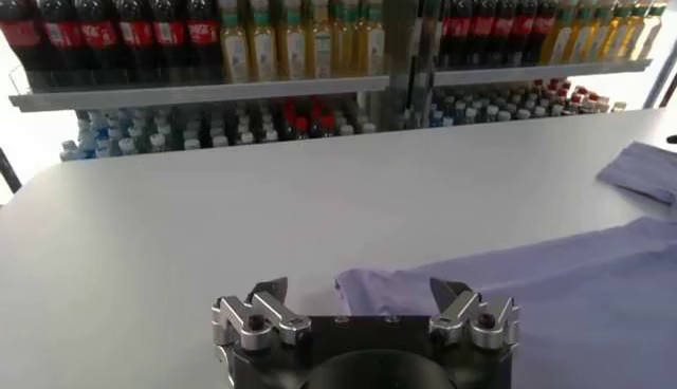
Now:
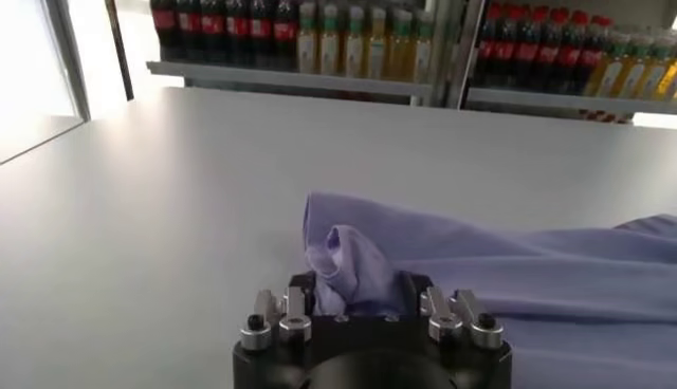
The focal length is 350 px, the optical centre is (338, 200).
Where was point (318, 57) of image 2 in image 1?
[253, 61]
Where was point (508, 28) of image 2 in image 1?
[463, 1]
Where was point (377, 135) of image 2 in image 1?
[422, 203]
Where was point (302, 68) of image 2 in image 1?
[234, 76]
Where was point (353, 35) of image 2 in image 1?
[292, 28]
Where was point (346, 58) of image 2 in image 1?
[287, 58]
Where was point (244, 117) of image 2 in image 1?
[214, 212]
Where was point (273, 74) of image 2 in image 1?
[199, 90]
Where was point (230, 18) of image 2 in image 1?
[124, 23]
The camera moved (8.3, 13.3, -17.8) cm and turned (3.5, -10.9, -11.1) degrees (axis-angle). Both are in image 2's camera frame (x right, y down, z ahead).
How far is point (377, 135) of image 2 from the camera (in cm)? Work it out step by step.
Same point in image 1: (422, 203)
Lens distortion: small
Corrected for the turn = (422, 203) rotated by (-3.5, 10.9, 11.1) degrees = (492, 249)
Parallax in x = 492 - 377 = 115 px
Pixels from centre = 492 - 338 = 154 px
Depth = (focal length · move right - pixels from centre · move ahead) / parallax = (350 · 8.3 - 154 · (-17.8)) / 115 = (2905 - (-2741.2)) / 115 = 5646.2 / 115 = 49.1 cm
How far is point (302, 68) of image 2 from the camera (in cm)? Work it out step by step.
Same point in image 1: (234, 76)
Lens distortion: small
Corrected for the turn = (234, 76) rotated by (-3.5, 10.9, 11.1) degrees = (327, 92)
Parallax in x = 327 - 302 = 25 px
Pixels from centre = 327 - 338 = -11 px
Depth = (focal length · move right - pixels from centre · move ahead) / parallax = (350 · 8.3 - (-11) · (-17.8)) / 25 = (2905 - 195.8) / 25 = 2709.2 / 25 = 108.4 cm
